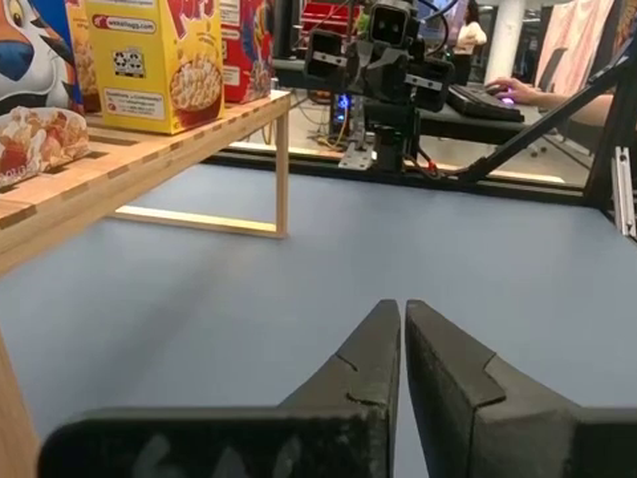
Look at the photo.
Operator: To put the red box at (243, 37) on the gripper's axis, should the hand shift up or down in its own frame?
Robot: It's up.
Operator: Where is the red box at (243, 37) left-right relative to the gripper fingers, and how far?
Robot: About 0.109 meters to the left, I think.
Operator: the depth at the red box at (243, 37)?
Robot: That's 0.347 meters.
